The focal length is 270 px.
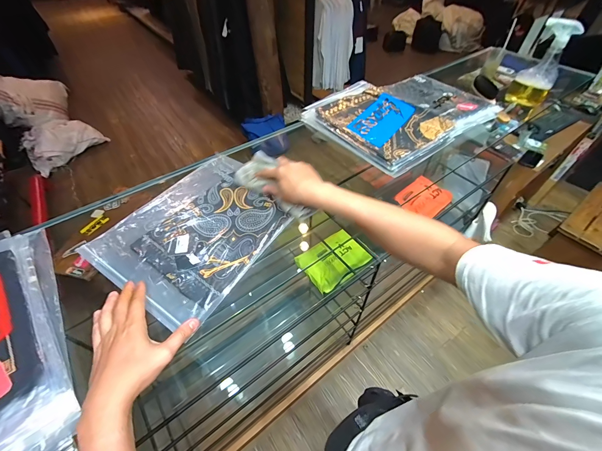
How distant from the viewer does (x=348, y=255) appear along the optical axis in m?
1.16

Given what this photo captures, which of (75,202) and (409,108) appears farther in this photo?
(75,202)

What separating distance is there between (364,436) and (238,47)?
2.61m

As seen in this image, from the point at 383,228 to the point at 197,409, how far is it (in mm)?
1263

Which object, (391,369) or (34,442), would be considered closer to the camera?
(34,442)

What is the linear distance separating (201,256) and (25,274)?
0.863 feet

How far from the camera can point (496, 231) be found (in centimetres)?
193.1

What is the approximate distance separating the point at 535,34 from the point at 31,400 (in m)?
2.30

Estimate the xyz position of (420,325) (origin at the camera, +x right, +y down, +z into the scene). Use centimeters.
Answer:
(68.9, 57.7, 157.5)

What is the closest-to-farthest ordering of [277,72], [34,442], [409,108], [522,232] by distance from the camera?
[34,442]
[409,108]
[522,232]
[277,72]

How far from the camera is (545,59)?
0.76m

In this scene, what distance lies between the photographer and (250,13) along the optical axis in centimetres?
202.4

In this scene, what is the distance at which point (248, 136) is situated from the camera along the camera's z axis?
250.1 centimetres

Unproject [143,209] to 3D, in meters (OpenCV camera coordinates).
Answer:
(-0.323, -0.033, 0.557)

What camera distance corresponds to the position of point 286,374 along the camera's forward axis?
4.572ft

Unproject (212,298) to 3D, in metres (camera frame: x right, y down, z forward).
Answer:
(-0.141, 0.116, 0.434)

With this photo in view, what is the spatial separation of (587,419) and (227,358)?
1.35 meters

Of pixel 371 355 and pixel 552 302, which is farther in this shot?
pixel 371 355

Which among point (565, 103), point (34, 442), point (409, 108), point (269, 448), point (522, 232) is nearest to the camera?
point (34, 442)

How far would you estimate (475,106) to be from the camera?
789 mm

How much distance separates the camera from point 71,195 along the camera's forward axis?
219.3 cm

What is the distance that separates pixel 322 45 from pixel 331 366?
2.56 meters

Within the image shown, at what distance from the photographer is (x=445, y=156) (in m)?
1.57
